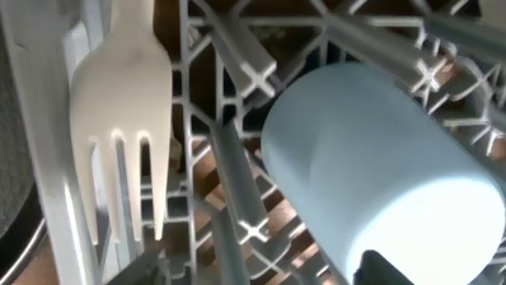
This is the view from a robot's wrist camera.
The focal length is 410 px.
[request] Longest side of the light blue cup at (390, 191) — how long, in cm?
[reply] 10.3 cm.
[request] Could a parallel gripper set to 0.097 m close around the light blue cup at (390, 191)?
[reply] Yep.
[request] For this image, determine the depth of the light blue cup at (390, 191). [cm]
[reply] 12.4 cm.
